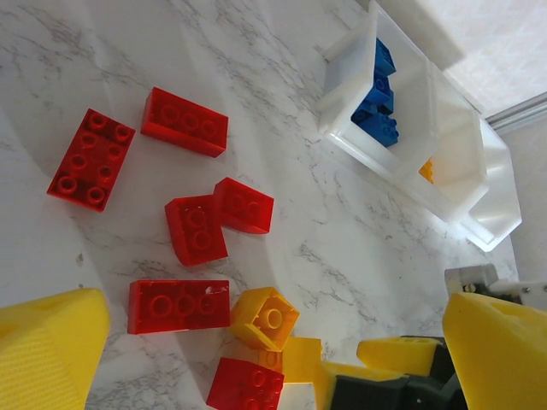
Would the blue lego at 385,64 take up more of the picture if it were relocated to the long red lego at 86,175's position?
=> yes
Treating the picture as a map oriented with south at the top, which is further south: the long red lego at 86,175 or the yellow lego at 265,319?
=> the long red lego
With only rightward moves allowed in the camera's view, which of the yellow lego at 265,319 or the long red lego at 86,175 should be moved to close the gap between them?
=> the long red lego
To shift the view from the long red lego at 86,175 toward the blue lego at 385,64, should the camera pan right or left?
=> right
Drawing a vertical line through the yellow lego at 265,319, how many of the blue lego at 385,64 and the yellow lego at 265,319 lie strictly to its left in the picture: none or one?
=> none
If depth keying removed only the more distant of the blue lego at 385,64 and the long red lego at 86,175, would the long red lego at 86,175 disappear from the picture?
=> no
